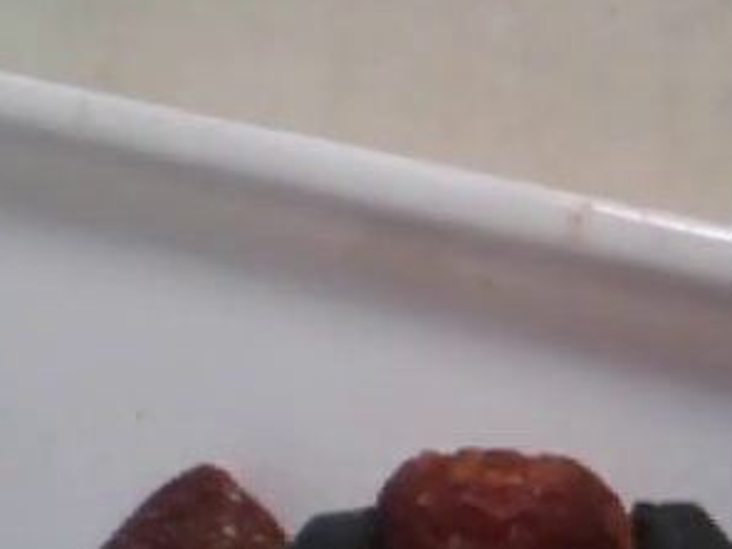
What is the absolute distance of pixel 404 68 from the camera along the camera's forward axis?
0.169m

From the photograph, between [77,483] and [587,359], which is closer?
[587,359]

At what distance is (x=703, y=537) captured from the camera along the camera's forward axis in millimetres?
104

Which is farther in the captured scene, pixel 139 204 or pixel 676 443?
pixel 139 204

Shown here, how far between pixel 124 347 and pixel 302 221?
0.110 feet

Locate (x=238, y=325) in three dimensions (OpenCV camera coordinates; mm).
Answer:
(-18, 7, 175)

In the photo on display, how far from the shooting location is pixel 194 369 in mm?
177

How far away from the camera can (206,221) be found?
0.176 meters

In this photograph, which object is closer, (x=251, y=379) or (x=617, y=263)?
(x=617, y=263)

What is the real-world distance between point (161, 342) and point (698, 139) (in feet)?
0.265

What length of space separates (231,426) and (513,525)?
0.072m

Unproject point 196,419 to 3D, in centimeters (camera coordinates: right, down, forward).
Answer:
(-2.4, 2.1, 17.6)

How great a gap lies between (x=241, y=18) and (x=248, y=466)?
64mm

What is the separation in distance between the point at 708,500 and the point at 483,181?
0.165ft

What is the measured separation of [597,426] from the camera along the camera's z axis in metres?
0.156

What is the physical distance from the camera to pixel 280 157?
170 millimetres

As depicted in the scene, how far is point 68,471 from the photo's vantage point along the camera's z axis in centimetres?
18.3

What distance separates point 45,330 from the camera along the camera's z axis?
0.609ft

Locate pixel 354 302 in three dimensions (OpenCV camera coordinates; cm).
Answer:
(-0.1, 0.4, 16.9)

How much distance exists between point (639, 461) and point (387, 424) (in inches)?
1.36

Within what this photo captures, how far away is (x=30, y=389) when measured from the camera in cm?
18.6
